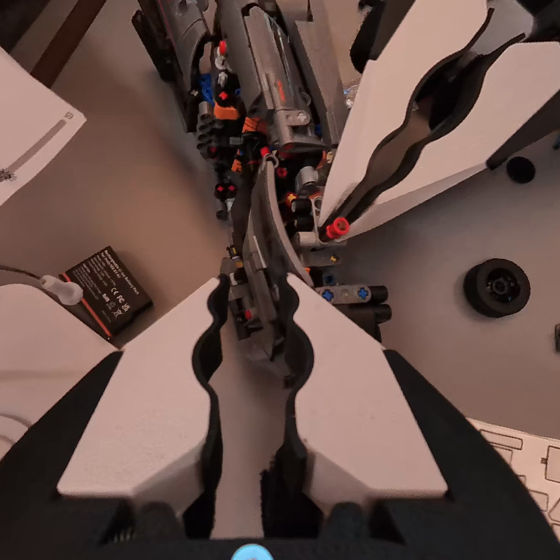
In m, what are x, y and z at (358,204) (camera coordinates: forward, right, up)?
(0.167, 0.034, 0.032)

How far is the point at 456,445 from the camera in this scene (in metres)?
0.070

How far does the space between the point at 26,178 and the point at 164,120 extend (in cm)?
20.5

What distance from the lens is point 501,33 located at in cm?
36.5

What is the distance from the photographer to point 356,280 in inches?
11.14

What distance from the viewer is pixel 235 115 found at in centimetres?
20.7

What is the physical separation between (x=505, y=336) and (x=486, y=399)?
5.1cm

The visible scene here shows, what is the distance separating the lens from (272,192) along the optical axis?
0.510ft

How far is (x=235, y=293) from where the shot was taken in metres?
0.187

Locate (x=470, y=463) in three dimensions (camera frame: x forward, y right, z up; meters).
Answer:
(0.067, 0.035, -0.034)

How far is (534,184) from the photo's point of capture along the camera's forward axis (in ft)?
1.080

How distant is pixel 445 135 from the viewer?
6.07 inches

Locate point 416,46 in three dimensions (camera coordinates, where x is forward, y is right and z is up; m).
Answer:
(0.147, 0.049, 0.084)

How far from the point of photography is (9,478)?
0.190 ft
